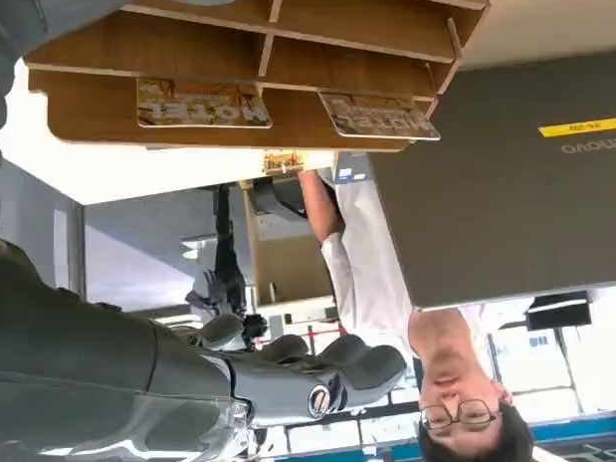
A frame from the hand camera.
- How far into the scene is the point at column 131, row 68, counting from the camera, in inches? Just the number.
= 7.2
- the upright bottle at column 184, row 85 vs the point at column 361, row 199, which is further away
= Upright bottle not visible.
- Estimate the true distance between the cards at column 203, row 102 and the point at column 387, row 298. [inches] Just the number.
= 35.0
